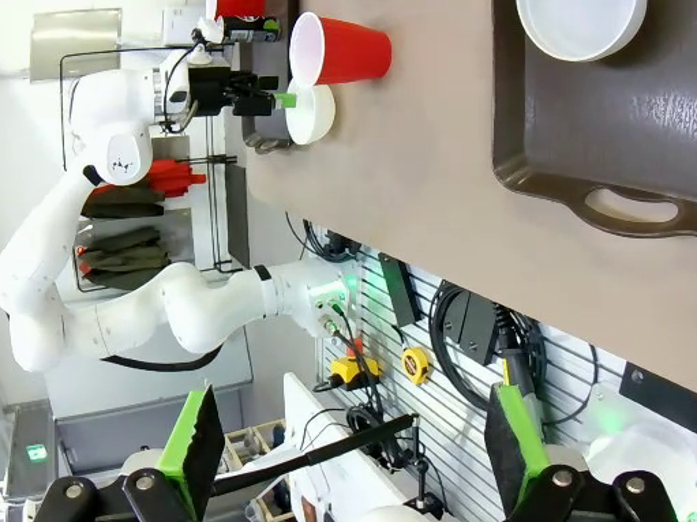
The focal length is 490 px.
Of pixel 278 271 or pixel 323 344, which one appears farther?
pixel 323 344

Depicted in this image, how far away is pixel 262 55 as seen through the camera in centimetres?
96.9

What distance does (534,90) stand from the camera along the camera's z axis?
0.417m

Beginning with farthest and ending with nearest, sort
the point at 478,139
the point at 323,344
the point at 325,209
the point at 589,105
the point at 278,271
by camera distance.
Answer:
the point at 323,344 → the point at 278,271 → the point at 325,209 → the point at 478,139 → the point at 589,105

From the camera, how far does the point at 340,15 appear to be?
2.268 ft

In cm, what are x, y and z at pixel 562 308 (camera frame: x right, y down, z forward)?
(20.0, 4.5, 43.2)

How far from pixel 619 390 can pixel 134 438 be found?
16.059 ft

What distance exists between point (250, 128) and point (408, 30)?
0.602 m

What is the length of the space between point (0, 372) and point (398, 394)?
446.3cm

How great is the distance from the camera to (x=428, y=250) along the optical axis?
1.965ft

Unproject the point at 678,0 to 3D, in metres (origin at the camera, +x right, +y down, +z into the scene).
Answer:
(0.245, -0.192, 0.271)

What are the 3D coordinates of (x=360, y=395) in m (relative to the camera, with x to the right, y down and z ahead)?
(0.027, 0.296, 1.057)

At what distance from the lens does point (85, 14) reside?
324.7cm

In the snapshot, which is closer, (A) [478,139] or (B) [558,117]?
(B) [558,117]

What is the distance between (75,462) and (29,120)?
10.915 ft

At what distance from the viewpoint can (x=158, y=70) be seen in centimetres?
65.9

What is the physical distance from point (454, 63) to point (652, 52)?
23.7cm

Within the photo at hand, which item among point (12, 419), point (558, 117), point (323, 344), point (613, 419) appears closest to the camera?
point (558, 117)

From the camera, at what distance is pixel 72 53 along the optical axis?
330.9 centimetres

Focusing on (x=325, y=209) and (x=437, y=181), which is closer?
(x=437, y=181)

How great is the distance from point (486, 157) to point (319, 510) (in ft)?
3.800

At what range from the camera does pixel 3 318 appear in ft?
12.033

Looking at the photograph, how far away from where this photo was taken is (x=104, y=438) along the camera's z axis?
14.124 ft
